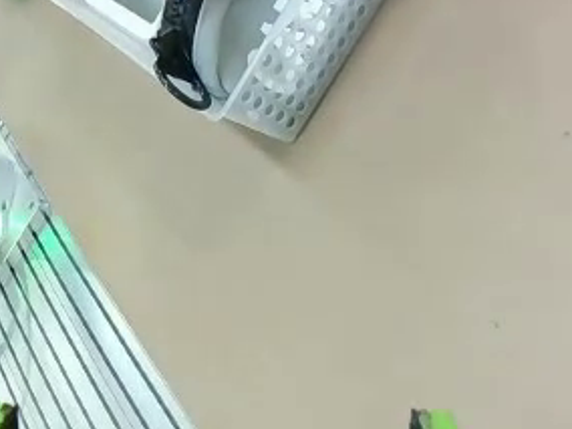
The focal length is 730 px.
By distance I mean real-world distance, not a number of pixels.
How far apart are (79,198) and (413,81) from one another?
1.056 ft

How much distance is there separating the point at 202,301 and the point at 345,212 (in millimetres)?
122

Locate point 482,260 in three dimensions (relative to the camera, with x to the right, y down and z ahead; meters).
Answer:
(0.104, 0.024, 0.378)

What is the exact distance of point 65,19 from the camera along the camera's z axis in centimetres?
71.9

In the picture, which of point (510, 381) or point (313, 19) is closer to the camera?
point (510, 381)

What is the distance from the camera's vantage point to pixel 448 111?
41.5 cm

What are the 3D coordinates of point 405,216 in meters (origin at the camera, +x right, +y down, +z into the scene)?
(0.069, 0.001, 0.415)

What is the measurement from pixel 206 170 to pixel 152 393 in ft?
0.892

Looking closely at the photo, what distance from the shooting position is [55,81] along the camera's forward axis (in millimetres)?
696

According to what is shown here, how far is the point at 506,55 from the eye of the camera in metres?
0.399

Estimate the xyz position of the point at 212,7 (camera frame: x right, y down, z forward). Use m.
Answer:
(-0.043, -0.126, 0.430)

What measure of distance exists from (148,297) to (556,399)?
305mm

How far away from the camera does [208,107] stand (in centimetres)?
43.4

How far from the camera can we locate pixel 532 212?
1.205 ft

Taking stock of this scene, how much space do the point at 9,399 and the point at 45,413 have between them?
7.9 centimetres

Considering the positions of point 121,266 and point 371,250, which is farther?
point 121,266

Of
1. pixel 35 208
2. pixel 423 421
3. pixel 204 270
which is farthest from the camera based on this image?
pixel 35 208

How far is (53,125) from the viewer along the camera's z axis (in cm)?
67.3

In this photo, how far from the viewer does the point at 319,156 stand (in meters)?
0.466

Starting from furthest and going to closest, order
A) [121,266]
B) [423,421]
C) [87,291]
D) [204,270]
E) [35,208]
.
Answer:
1. [35,208]
2. [87,291]
3. [121,266]
4. [204,270]
5. [423,421]

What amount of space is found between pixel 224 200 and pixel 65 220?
18.6 centimetres

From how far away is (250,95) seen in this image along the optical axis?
0.428 m

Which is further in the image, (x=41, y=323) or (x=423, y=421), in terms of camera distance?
(x=41, y=323)
